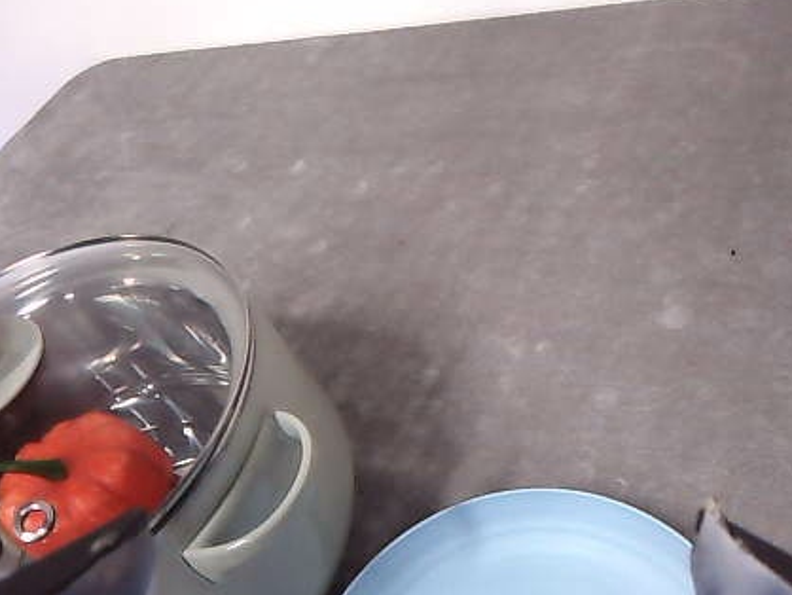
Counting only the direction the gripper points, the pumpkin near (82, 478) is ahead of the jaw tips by 24 cm.
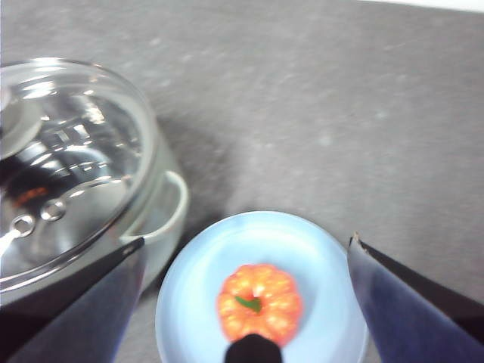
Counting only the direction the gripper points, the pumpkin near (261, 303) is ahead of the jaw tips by 12 cm.
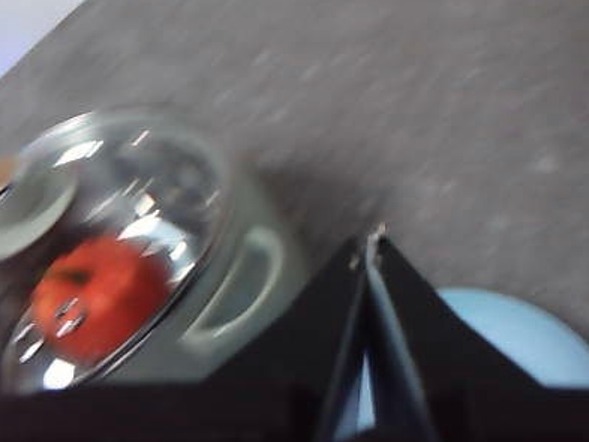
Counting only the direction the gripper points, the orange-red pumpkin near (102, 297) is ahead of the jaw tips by 23 cm.
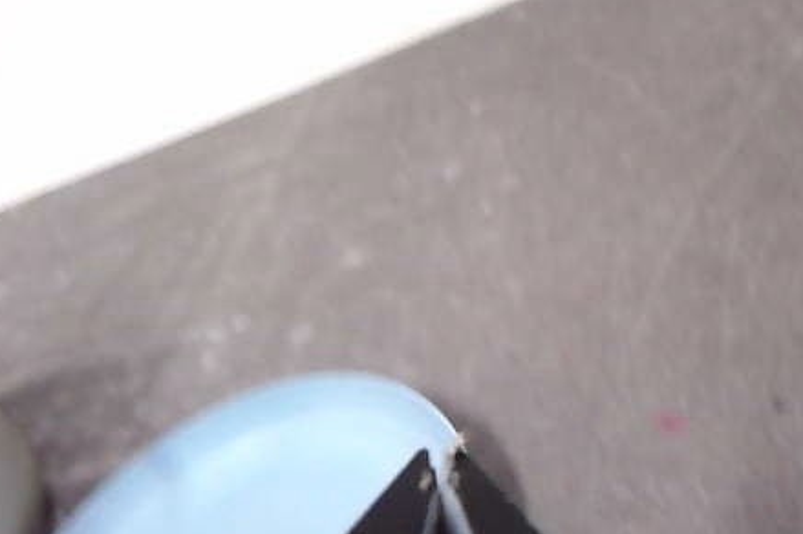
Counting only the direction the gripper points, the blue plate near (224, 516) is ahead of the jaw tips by 18 cm.
